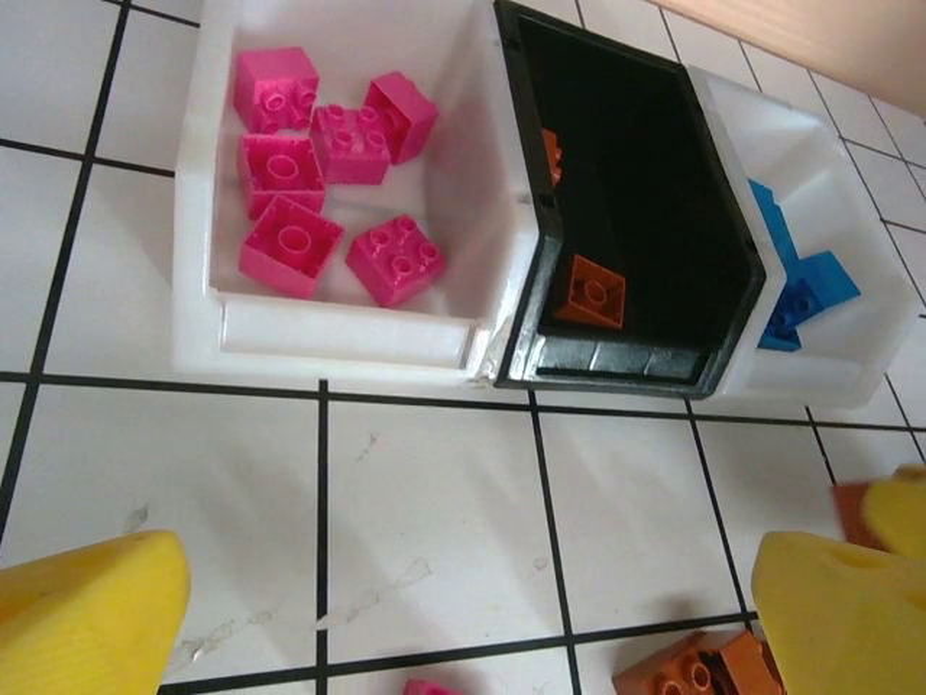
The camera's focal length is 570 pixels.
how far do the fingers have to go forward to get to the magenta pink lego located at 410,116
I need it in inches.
Approx. 9.1 in
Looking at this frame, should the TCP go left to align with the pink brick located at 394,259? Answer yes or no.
Yes
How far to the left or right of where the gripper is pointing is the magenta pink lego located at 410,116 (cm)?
Left: 2.7 cm
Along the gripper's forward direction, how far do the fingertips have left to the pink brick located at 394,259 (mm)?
Approx. 169 mm
